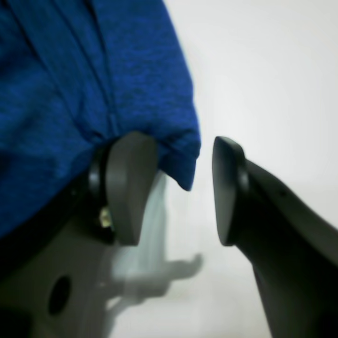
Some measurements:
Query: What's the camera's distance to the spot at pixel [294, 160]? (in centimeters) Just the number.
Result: 16.8
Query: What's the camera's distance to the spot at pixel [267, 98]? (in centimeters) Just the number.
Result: 15.9
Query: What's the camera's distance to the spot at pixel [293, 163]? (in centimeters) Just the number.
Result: 16.8
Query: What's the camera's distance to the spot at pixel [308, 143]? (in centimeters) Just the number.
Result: 17.0
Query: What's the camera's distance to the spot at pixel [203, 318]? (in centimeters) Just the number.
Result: 15.9
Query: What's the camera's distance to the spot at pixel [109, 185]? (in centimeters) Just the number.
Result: 8.3
